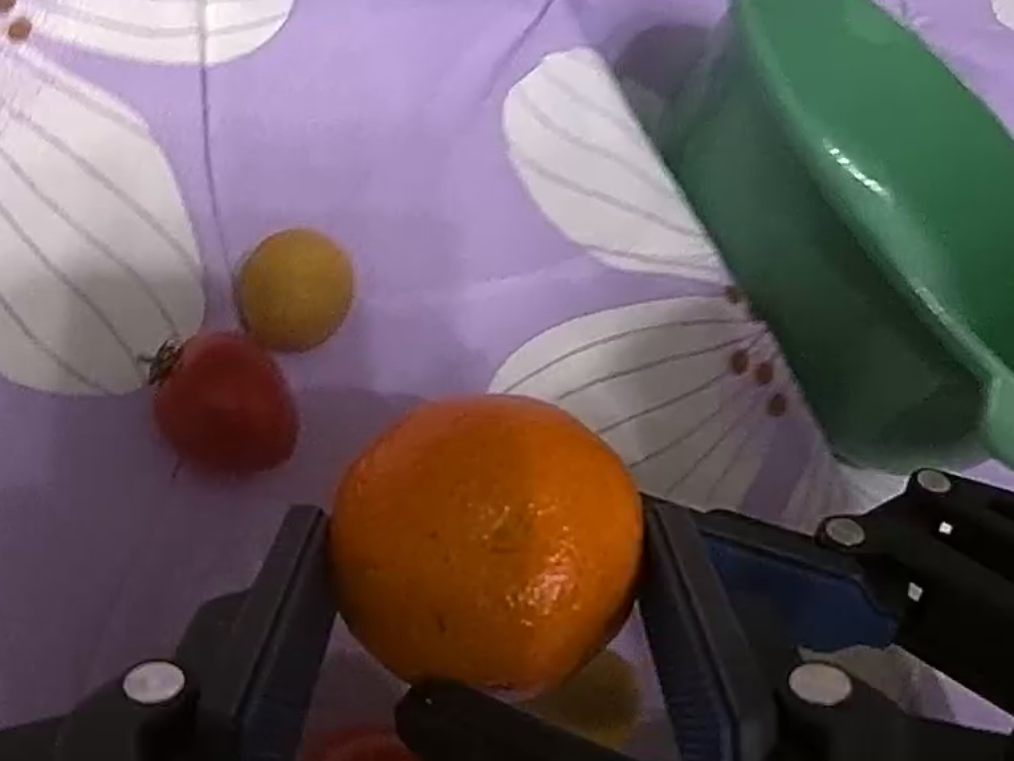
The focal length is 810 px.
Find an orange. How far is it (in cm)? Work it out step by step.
Location: (491, 520)
Opposite edges: (331, 525), (639, 558)
Size in the image = √((639 - 331)² + (558 - 525)²) = 310 px
Physical size ≈ 4.3 cm
Depth = focal length × physical size / size in the image = 810 × 4.3 / 310 = 11.2 cm
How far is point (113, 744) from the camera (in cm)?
6.5
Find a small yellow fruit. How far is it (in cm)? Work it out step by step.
Location: (298, 275)
Opposite edges: (294, 228), (294, 351)
Size in the image = 351 - 228 = 123 px
Physical size ≈ 2.8 cm
Depth = focal length × physical size / size in the image = 810 × 2.8 / 123 = 18.4 cm
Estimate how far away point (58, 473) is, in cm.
14.7
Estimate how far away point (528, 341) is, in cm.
21.4
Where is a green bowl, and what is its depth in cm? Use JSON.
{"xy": [955, 370], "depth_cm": 18.6}
